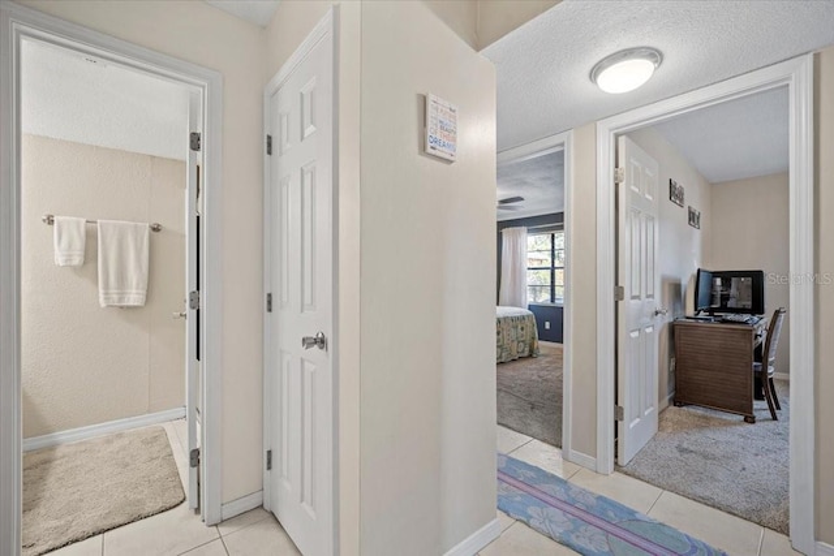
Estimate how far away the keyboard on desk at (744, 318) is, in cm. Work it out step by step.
Endpoints: (721, 316), (761, 320)
Physical size ≈ 36.6 cm
Size in pixels = √((761 - 721)² + (320 - 316)²) = 40 px
Focal length ≈ 360 px
Distance from the camera = focal length × physical size / size in pixels = 360 × 36.6 / 40 = 329.4 cm
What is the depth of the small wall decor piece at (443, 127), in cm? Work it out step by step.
Endpoints: (441, 98), (441, 158)
Physical size ≈ 23.1 cm
Size in pixels = 158 - 98 = 60 px
Distance from the camera = focal length × physical size / size in pixels = 360 × 23.1 / 60 = 138.6 cm
